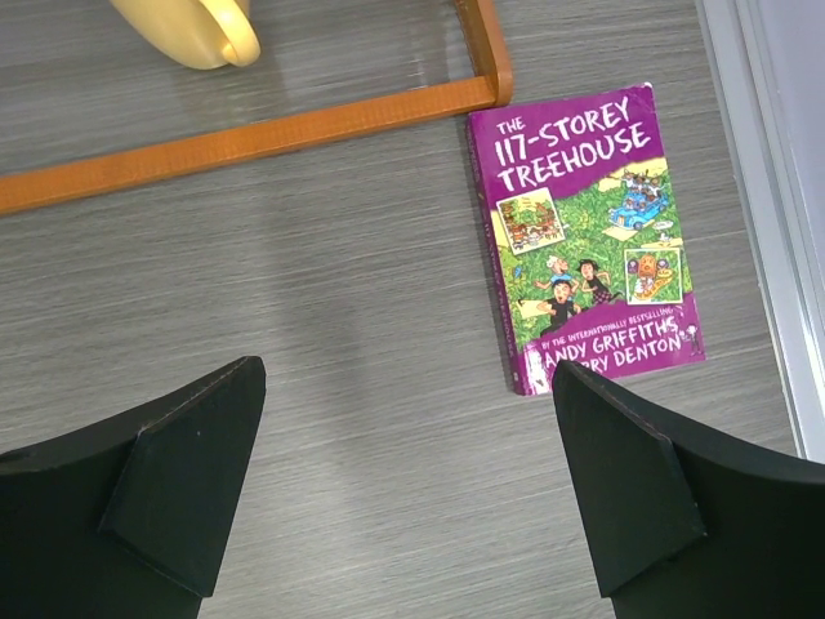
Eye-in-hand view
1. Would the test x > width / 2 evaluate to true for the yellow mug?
no
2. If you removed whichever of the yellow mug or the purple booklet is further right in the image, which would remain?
the yellow mug
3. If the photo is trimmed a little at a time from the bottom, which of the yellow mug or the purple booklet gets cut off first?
the purple booklet
